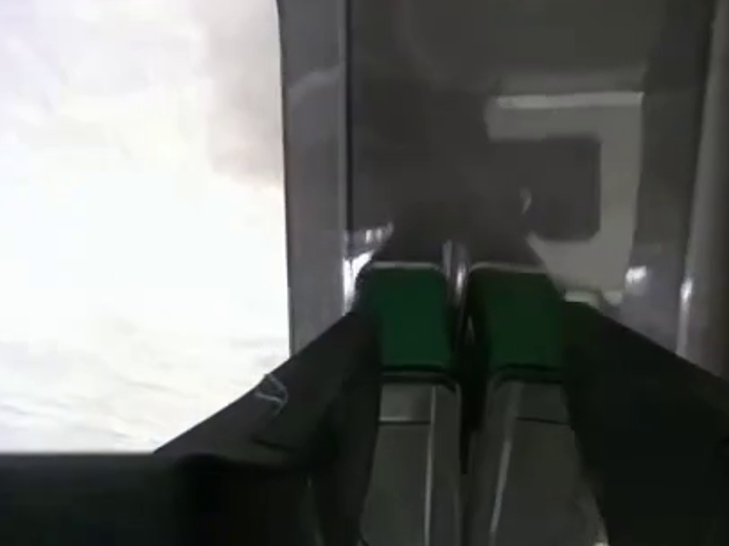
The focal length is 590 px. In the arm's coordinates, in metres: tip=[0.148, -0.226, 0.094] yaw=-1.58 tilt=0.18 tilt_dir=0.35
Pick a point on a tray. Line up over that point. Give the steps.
Tray: pixel (483, 112)
Spot straight below the gripper: (480, 302)
Gap right in the picture ≈ 0.002 m
Gap up in the picture ≈ 0.043 m
Picture right, in the arm's axes = (cos(yaw), sin(yaw)) = (cos(-1.58), sin(-1.58)) = (-0.009, -1.000)
Picture up, in the arm's axes = (-sin(yaw), cos(yaw)) = (1.000, -0.009)
Move = gap right × picture right + gap up × picture up = 0.002 × (-0.009, -1.000) + 0.043 × (1.000, -0.009) = (0.043, -0.002) m
Target = tip + move = (0.148, -0.226) + (0.043, -0.002) = (0.191, -0.228) m
Length of the move = √(0.043² + (-0.002)²) = 0.043 m
Lined up to begin with (within 0.02 m)? 0.043 ≥ 0.02, so no
